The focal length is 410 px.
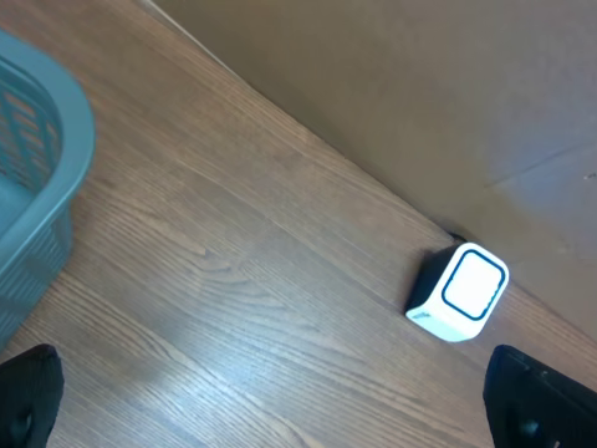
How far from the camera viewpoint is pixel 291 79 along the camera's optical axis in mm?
593

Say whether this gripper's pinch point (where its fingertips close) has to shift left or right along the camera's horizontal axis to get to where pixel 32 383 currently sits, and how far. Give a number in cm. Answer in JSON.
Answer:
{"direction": "left", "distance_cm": 4.8}

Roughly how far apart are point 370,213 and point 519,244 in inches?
8.84

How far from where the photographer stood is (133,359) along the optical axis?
0.464 metres

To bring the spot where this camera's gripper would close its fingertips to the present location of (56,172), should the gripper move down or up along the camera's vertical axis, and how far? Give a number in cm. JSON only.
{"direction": "up", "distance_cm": 6.5}

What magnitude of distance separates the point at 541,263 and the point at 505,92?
1.003 ft

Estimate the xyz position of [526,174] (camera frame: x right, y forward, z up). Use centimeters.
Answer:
(28.3, 52.3, 6.1)

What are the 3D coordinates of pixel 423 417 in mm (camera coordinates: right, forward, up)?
(173, 574, -270)

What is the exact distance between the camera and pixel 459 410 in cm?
59.7

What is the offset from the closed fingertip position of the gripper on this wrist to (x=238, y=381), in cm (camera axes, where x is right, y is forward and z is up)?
(-6.8, 40.4, -16.3)

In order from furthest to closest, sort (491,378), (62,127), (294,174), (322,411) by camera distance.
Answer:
(294,174) > (322,411) > (62,127) > (491,378)

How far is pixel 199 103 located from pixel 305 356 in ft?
1.283

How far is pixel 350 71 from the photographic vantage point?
536 mm

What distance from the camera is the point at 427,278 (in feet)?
2.002

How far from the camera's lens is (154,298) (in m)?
0.492

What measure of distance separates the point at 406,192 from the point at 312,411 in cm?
35.9

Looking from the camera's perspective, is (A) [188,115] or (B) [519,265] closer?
(A) [188,115]

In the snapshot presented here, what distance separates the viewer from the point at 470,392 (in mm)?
611

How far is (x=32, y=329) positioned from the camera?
0.435m

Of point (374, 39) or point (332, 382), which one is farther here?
point (332, 382)

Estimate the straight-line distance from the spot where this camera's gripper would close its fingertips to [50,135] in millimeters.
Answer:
278

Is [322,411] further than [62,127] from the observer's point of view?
Yes

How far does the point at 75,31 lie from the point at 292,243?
0.438m

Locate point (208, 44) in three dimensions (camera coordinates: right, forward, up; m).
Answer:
(-0.141, 0.619, 0.280)

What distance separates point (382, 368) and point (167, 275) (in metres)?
0.322

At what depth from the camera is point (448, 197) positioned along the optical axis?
0.623 metres

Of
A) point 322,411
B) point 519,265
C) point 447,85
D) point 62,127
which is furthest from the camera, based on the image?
point 519,265
